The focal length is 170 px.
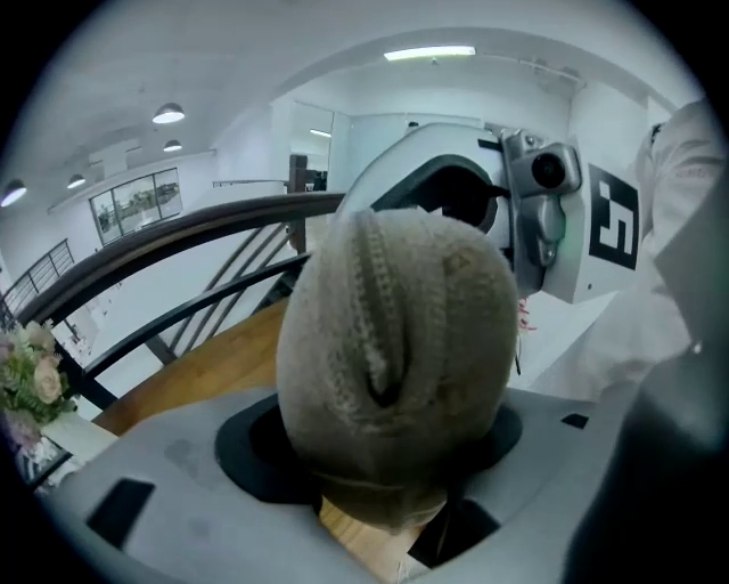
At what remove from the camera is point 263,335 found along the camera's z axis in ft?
1.27

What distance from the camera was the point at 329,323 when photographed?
6.3cm

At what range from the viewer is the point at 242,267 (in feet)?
5.25

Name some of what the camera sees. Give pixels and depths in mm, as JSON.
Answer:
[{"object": "zip", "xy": [370, 307], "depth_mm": 61}]

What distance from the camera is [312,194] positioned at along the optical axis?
49.9 cm

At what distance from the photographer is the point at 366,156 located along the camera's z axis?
2739 millimetres

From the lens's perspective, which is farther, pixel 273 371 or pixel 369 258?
pixel 273 371

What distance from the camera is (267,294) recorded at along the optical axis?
188.6 centimetres

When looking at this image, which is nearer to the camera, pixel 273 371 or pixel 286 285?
pixel 273 371

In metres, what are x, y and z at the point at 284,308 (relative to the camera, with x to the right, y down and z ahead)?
(-0.246, 0.052, 0.482)

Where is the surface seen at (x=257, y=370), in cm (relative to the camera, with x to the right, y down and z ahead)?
(-23.4, 17.0, 31.5)

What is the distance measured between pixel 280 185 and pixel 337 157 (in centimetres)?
188.5

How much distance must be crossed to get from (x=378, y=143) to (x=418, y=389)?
361.6 cm

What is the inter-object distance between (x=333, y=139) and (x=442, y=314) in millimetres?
3763

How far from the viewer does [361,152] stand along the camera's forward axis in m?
2.74

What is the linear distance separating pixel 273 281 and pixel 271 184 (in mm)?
1110

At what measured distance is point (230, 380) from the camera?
0.28 metres

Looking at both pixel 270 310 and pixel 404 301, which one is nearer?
pixel 404 301
